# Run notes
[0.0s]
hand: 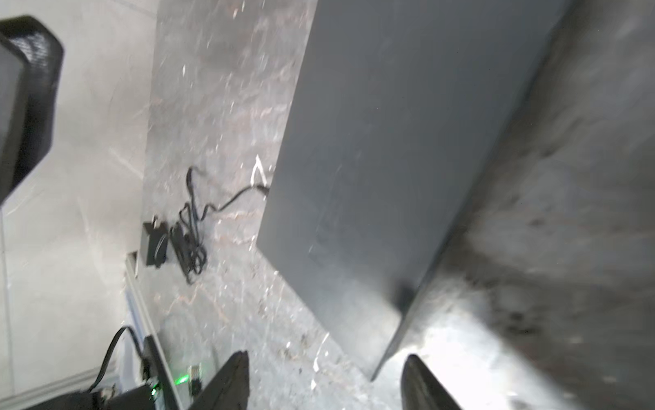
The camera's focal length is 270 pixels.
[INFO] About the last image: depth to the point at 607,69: 8.5 cm
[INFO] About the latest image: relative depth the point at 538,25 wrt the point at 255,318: -14.9 cm
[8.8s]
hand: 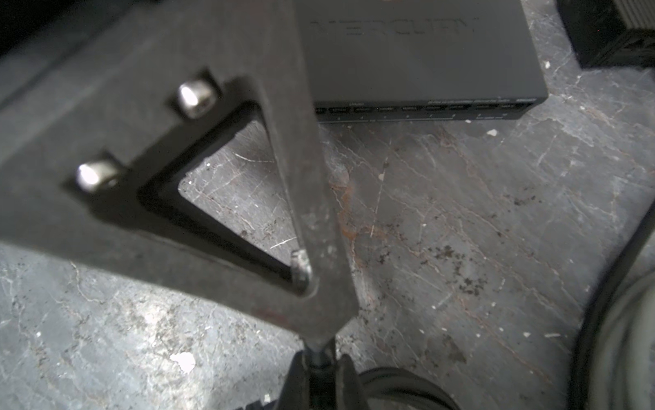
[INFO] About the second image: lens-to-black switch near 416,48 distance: 16.7 cm
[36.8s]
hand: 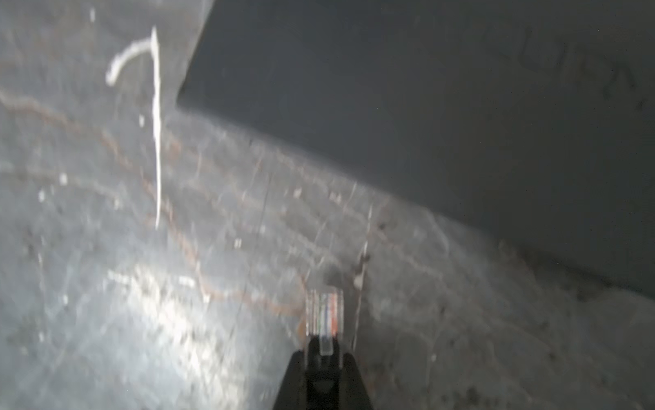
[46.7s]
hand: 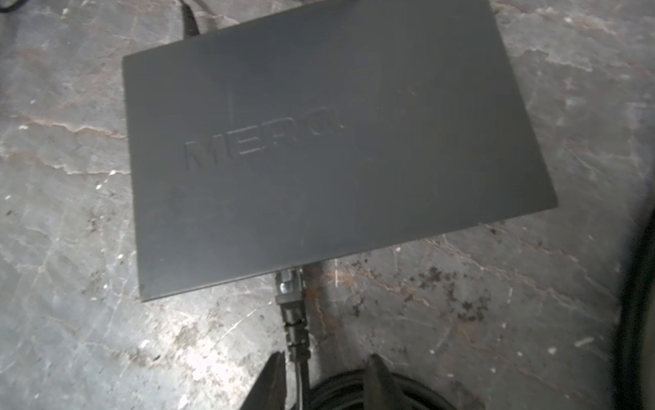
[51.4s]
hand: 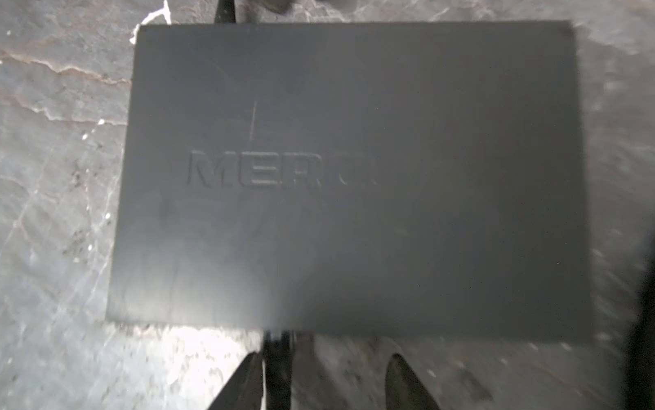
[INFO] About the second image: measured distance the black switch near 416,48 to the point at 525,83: 6.5 cm
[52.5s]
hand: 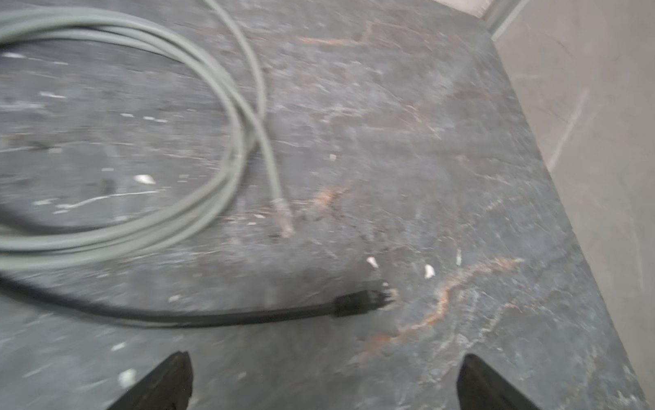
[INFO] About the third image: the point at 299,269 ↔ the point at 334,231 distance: 1.8 cm
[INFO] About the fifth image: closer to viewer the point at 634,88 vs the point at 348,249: the point at 348,249
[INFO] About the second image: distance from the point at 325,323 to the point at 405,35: 16.6 cm
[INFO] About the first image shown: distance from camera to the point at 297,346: 18.8 cm
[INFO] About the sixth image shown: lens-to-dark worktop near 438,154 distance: 27.1 cm
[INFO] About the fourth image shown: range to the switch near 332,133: 11.7 cm
